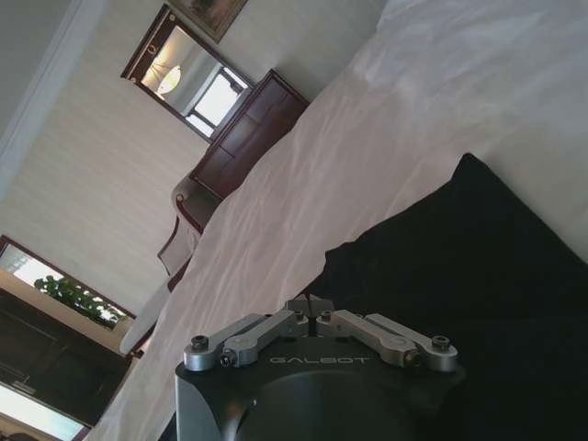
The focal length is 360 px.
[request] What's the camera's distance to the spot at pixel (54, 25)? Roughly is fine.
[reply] 2.9 meters
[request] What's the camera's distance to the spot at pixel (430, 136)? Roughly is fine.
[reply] 0.4 meters
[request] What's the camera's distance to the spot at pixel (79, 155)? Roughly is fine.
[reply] 3.5 meters
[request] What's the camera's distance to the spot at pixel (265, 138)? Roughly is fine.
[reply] 3.0 meters
